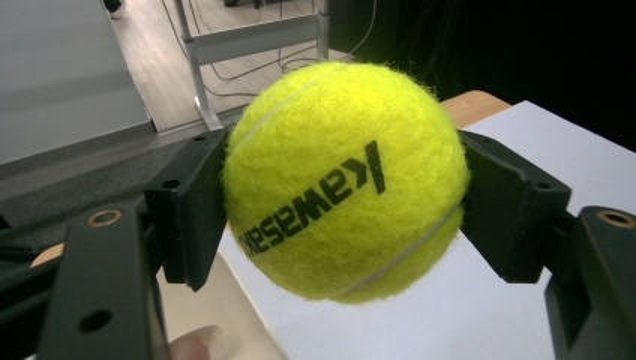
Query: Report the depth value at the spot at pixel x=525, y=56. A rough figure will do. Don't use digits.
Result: one hundred twenty-seven centimetres
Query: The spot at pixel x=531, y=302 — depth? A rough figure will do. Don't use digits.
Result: thirty-two centimetres
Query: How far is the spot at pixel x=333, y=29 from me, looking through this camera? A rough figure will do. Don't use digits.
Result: two hundred two centimetres
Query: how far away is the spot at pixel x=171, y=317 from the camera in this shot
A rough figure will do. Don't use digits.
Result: thirty centimetres
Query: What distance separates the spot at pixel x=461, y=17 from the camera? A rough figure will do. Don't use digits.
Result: one hundred thirty-nine centimetres
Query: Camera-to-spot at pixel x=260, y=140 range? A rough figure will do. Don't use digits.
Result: eight centimetres
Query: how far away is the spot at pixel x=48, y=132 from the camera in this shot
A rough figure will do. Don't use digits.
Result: one hundred thirty-seven centimetres
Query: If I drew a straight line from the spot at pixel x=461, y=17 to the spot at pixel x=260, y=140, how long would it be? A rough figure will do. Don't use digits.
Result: one hundred sixty-one centimetres
